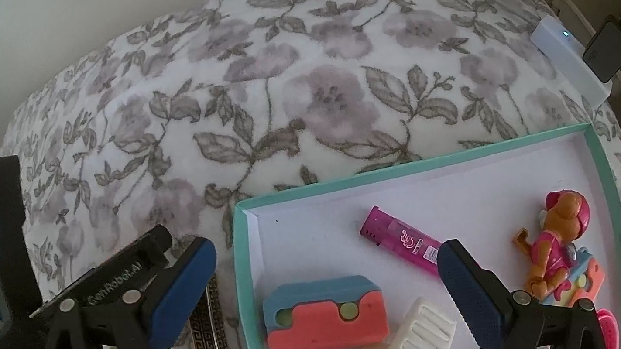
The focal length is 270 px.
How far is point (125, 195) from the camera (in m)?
0.201
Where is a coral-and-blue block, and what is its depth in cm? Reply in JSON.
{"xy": [326, 316], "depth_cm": 13.2}
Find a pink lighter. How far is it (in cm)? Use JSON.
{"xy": [400, 238], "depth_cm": 15.2}
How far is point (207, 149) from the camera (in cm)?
20.7
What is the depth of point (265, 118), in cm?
21.0
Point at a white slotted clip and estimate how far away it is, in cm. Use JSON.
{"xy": [420, 342], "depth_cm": 10.0}
